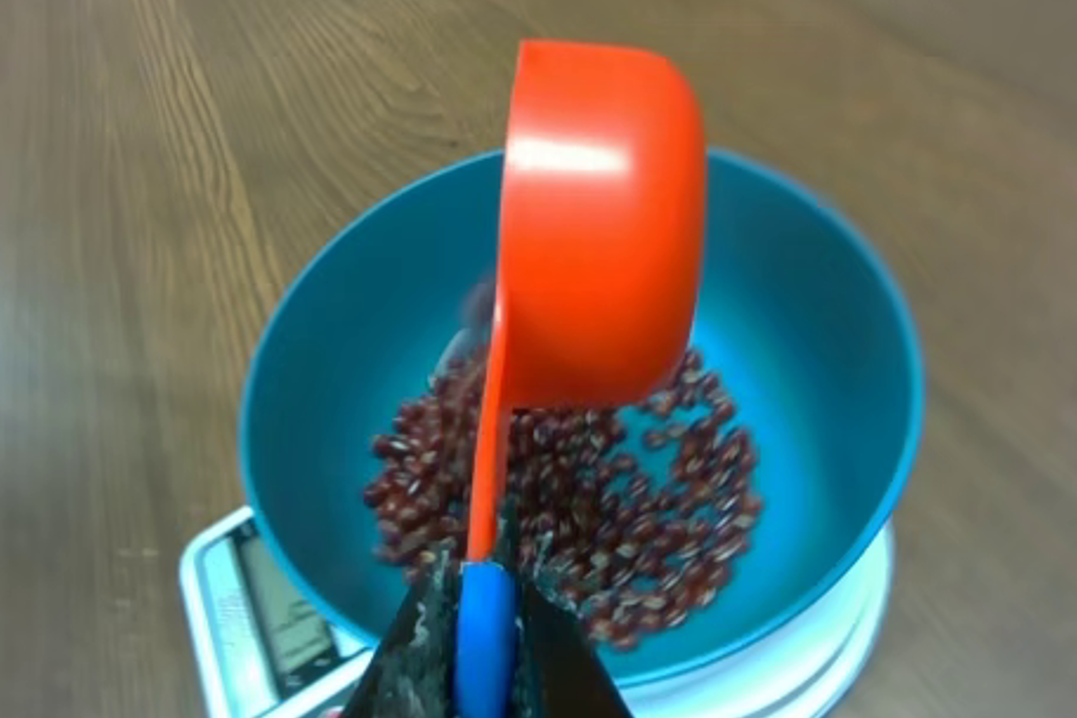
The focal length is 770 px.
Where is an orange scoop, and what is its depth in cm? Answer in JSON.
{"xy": [601, 201], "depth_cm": 11.2}
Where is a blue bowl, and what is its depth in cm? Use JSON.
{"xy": [806, 327], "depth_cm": 22.1}
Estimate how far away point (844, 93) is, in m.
0.408
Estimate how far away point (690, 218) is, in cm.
11.6
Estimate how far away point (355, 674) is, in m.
0.231
